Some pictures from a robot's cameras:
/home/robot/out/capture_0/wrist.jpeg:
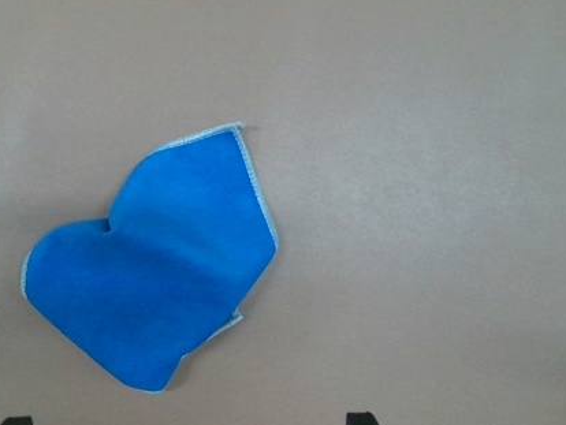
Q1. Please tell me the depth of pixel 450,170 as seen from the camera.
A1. approximately 46.7 centimeters

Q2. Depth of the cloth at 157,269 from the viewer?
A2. approximately 43.1 centimeters

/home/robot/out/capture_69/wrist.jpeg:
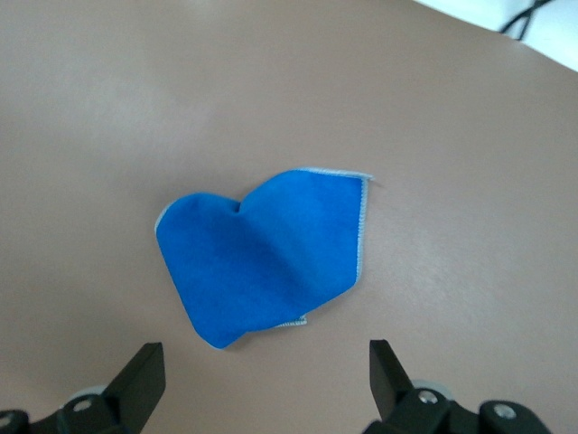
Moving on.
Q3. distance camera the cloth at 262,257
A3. approximately 35.2 centimeters

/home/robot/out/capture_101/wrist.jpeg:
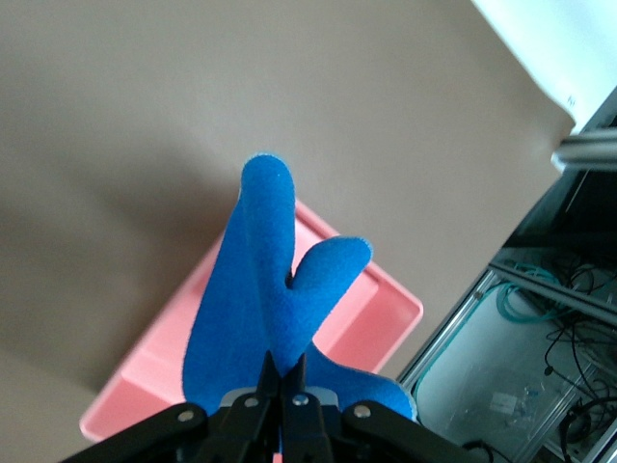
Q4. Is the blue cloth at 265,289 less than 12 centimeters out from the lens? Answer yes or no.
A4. no

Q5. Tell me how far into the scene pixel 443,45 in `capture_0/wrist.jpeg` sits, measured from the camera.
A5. approximately 46.5 centimeters

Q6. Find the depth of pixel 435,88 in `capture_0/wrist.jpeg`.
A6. approximately 46.5 centimeters

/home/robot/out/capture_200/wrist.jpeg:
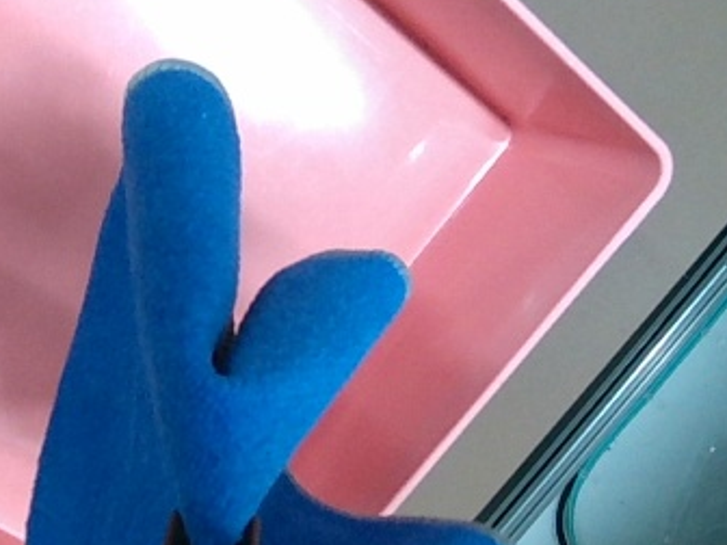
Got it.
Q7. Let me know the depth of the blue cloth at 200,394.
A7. approximately 14.5 centimeters

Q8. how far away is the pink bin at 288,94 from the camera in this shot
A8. approximately 36.0 centimeters

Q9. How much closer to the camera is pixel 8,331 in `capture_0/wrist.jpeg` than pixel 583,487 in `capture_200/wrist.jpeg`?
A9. 86.5 centimeters

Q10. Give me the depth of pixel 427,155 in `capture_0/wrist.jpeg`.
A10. approximately 46.6 centimeters

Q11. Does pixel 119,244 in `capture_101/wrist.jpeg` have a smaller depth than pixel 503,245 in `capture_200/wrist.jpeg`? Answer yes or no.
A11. no

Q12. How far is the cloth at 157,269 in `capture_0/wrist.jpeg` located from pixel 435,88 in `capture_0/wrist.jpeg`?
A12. approximately 28.0 centimeters

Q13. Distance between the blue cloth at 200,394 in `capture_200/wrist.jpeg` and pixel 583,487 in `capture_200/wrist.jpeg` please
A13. approximately 126.4 centimeters

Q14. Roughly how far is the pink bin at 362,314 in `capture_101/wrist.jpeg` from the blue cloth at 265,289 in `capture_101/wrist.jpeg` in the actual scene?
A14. approximately 39.5 centimeters

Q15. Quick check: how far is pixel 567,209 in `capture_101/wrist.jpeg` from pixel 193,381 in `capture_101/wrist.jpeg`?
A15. approximately 161.4 centimeters

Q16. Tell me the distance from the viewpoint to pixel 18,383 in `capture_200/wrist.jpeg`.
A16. approximately 36.2 centimeters

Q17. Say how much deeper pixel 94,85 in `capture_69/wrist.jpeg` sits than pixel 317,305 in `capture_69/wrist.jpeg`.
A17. approximately 5.8 centimeters

